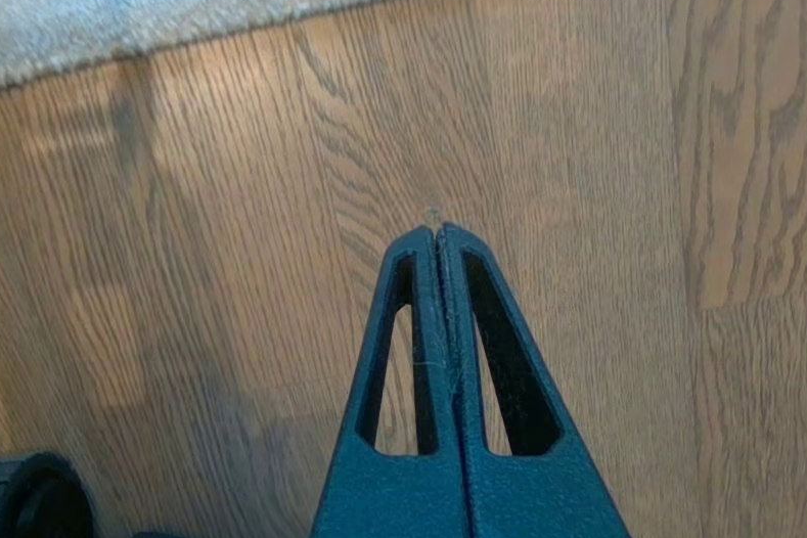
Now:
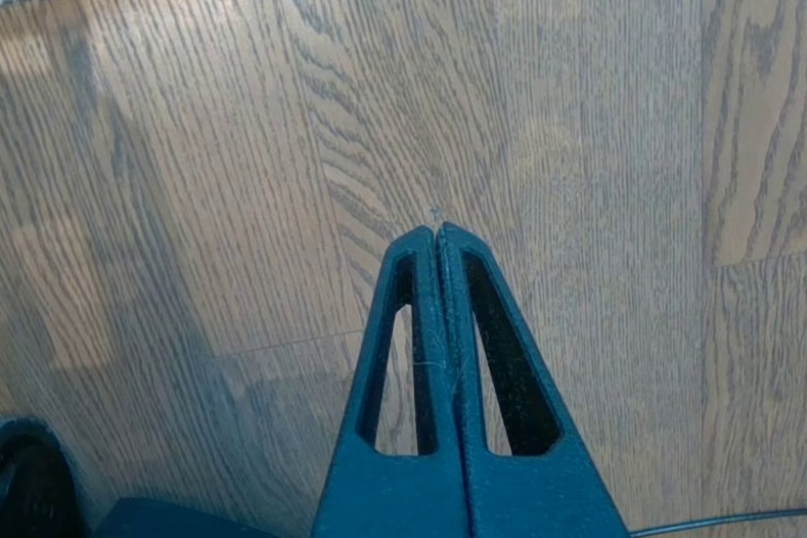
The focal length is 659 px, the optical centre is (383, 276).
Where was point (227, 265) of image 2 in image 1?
[246, 306]
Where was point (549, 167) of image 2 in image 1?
[541, 215]
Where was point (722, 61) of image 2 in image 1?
[692, 121]
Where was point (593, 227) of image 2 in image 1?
[584, 271]
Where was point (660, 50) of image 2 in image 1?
[636, 112]
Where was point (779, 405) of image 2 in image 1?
[771, 446]
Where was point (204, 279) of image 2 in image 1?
[224, 319]
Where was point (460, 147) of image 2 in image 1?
[460, 198]
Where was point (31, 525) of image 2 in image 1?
out of view
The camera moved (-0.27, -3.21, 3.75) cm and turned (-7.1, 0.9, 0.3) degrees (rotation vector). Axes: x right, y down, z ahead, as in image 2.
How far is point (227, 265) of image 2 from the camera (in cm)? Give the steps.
Match in image 1: (246, 306)
Lens distortion: small
Without the rotation = (246, 306) rotated by (7.1, -0.9, -0.3) degrees = (235, 225)
Disparity in y = 225 - 265 = -40 px
Pixels from centre = 225 - 276 = -51 px
Depth = (focal length * move down - pixels from centre * move ahead) / disparity = (659 * (-3.21) - (-51) * 3.75) / (-40) = (-2115.39 - (-191.25)) / (-40) = -1924.14 / (-40) = 48.1 cm
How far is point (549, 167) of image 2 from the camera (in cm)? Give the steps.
Match in image 1: (541, 215)
Lens distortion: small
Without the rotation = (541, 215) rotated by (7.1, -0.9, -0.3) degrees = (533, 131)
Disparity in y = 131 - 167 = -36 px
Pixels from centre = 131 - 276 = -145 px
Depth = (focal length * move down - pixels from centre * move ahead) / disparity = (659 * (-3.21) - (-145) * 3.75) / (-36) = (-2115.39 - (-543.75)) / (-36) = -1571.64 / (-36) = 43.7 cm
